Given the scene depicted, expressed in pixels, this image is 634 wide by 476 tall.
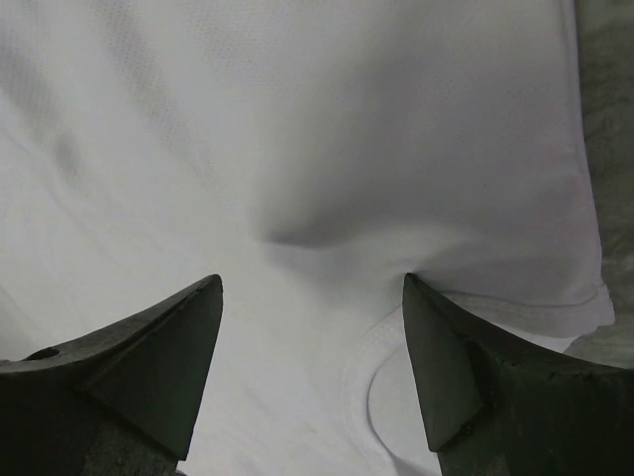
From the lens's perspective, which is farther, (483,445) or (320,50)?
(320,50)

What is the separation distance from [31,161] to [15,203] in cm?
4.5

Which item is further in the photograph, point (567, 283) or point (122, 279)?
point (122, 279)

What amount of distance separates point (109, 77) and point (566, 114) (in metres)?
0.15

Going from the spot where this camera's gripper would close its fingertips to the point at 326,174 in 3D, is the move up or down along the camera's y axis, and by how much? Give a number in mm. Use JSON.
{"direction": "up", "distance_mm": 39}

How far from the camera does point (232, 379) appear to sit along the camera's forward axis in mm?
246

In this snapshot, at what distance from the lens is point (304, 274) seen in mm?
163

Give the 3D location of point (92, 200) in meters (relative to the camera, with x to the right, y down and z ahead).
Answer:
(-0.112, -0.017, 0.186)

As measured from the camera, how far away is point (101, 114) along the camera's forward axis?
151 millimetres

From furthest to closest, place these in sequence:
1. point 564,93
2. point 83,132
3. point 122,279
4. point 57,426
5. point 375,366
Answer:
point 122,279
point 375,366
point 83,132
point 564,93
point 57,426

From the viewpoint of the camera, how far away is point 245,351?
0.22m

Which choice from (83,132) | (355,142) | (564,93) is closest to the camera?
(564,93)

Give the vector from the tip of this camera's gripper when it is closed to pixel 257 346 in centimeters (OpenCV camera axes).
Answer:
(-3.1, 4.1, 6.1)

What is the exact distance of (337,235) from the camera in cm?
14.3

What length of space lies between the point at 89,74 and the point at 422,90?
121mm

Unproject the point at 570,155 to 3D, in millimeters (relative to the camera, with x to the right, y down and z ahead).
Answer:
(64, -21, 100)

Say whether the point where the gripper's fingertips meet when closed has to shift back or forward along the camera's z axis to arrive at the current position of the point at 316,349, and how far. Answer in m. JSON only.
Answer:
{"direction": "forward", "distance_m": 0.044}

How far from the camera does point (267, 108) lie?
0.405 feet

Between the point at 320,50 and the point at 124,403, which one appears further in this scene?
the point at 320,50

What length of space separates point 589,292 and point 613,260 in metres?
0.01

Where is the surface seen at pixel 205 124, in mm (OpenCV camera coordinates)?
(-41, -39, 135)

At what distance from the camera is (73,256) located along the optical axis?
0.734 ft

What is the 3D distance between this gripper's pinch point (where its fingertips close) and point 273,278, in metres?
0.03

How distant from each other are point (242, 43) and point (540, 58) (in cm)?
8.0

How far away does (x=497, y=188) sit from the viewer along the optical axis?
0.11 meters

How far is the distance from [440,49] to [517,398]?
0.264 feet

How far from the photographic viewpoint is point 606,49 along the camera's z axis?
0.285ft
